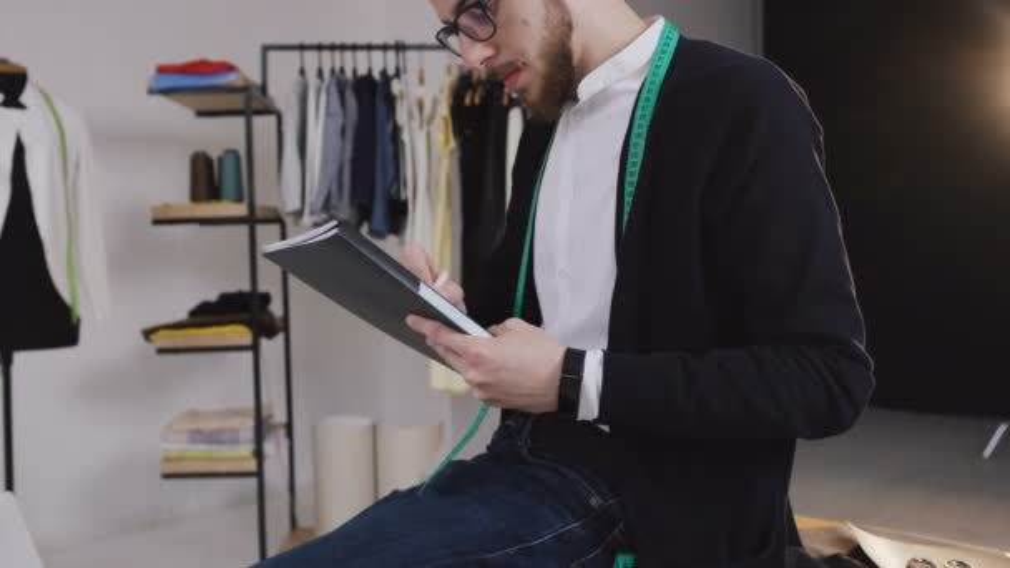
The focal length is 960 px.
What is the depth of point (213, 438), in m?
2.947
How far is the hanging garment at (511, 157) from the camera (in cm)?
315.0
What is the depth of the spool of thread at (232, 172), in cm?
307.6
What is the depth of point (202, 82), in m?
2.818
